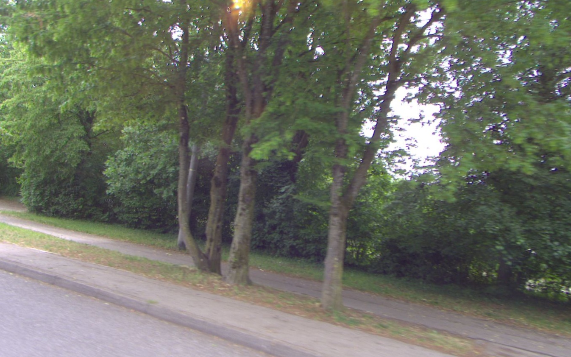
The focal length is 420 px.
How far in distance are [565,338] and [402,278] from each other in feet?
18.7

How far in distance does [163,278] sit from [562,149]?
7.06 meters

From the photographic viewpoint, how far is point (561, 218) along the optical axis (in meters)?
11.4

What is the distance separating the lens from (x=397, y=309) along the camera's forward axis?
31.0 feet

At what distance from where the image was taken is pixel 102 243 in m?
14.1

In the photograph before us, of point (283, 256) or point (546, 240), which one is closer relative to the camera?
point (546, 240)

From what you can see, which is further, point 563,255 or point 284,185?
point 284,185

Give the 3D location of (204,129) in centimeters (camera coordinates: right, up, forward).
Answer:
(-220, 126, 1125)

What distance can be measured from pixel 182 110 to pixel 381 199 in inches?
353

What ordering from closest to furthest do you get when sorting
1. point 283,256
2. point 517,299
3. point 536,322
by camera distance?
point 536,322 < point 517,299 < point 283,256

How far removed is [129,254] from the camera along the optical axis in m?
11.9

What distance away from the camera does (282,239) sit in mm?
16910

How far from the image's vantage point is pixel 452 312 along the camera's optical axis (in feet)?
35.2

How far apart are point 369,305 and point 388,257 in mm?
6324

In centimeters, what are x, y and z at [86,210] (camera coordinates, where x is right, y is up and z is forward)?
(-1032, -160, 2101)

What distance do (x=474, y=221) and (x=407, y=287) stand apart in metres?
3.08

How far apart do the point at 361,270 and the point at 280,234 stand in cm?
349

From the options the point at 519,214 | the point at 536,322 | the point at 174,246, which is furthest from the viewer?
the point at 174,246

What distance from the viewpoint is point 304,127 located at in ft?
23.7

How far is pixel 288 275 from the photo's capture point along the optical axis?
13246 millimetres

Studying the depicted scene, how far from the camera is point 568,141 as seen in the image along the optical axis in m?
6.90

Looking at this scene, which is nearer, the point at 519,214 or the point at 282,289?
the point at 282,289

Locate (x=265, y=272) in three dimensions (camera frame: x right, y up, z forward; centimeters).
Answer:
(-66, -288, 1317)
